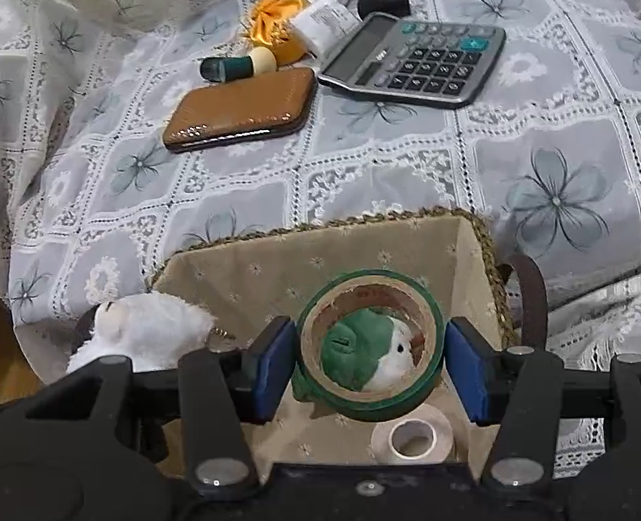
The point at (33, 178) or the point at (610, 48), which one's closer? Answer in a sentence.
The nearer one is the point at (610, 48).

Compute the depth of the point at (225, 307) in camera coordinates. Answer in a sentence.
The camera is 389 mm from the point at (225, 307).

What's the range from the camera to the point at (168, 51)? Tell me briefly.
632 mm from the camera.

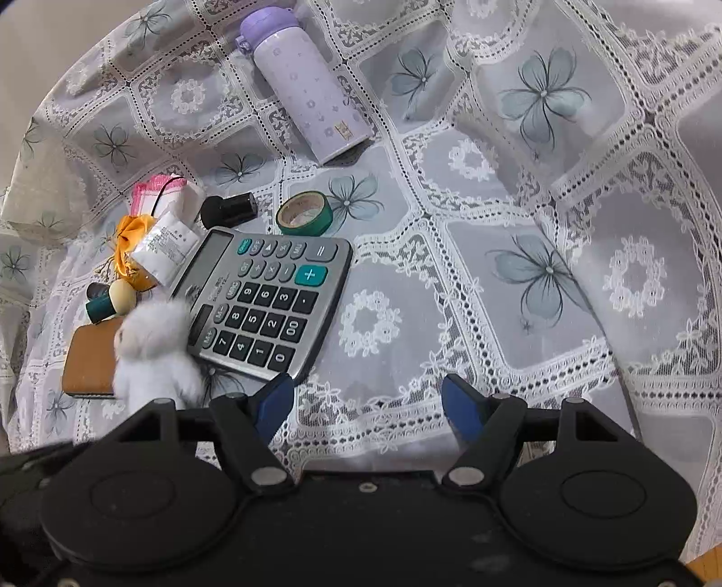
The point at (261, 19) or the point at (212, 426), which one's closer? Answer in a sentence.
The nearer one is the point at (212, 426).

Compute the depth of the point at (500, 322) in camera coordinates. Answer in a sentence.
The camera is 179 mm from the point at (500, 322).

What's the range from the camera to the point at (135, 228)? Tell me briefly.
288 mm from the camera.

